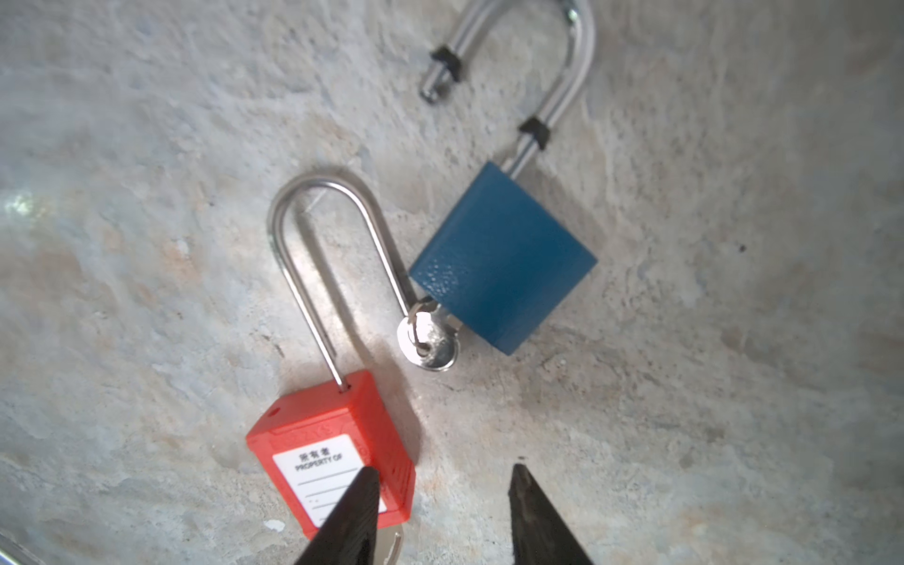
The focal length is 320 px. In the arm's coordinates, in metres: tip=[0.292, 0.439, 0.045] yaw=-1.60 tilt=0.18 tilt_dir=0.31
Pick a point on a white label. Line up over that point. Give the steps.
White label: pixel (318, 467)
Going straight down, the gripper lands at: (435, 431)
Offset right in the picture ≈ -0.035 m
Offset up in the picture ≈ 0.002 m
Picture right, in the arm's axes = (cos(yaw), sin(yaw)) = (cos(-1.60), sin(-1.60)) = (-0.029, -1.000)
Picture up, in the arm's axes = (-sin(yaw), cos(yaw)) = (1.000, -0.029)
Move = offset right × picture right + offset up × picture up = -0.035 × (-0.029, -1.000) + 0.002 × (1.000, -0.029) = (0.003, 0.035) m
Goal = tip + move = (0.292, 0.439) + (0.003, 0.035) = (0.295, 0.474) m
Distance to move = √(0.003² + 0.035²) = 0.035 m
Lined up already (within 0.02 m)? 0.035 ≥ 0.02, so no
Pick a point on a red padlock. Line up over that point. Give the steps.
Red padlock: pixel (325, 432)
Going straight down, the gripper lands at: (435, 431)
Offset right in the picture ≈ -0.032 m
Offset up in the picture ≈ 0.014 m
Picture right, in the arm's axes = (cos(yaw), sin(yaw)) = (cos(-1.60), sin(-1.60)) = (-0.029, -1.000)
Picture up, in the arm's axes = (-sin(yaw), cos(yaw)) = (1.000, -0.029)
Move = offset right × picture right + offset up × picture up = -0.032 × (-0.029, -1.000) + 0.014 × (1.000, -0.029) = (0.015, 0.032) m
Goal = tip + move = (0.292, 0.439) + (0.015, 0.032) = (0.307, 0.471) m
Distance to move = √(0.015² + 0.032²) = 0.035 m
Lined up already (within 0.02 m)? 0.035 ≥ 0.02, so no
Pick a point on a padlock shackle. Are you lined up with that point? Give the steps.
Padlock shackle: pixel (321, 181)
Going straight down, the gripper lands at: (435, 431)
Offset right in the picture ≈ -0.032 m
Offset up in the picture ≈ 0.080 m
Picture right, in the arm's axes = (cos(yaw), sin(yaw)) = (cos(-1.60), sin(-1.60)) = (-0.029, -1.000)
Picture up, in the arm's axes = (-sin(yaw), cos(yaw)) = (1.000, -0.029)
Move = offset right × picture right + offset up × picture up = -0.032 × (-0.029, -1.000) + 0.080 × (1.000, -0.029) = (0.081, 0.030) m
Goal = tip + move = (0.292, 0.439) + (0.081, 0.030) = (0.373, 0.469) m
Distance to move = √(0.081² + 0.030²) = 0.086 m
Lined up (within 0.02 m)? 0.086 ≥ 0.02, so no
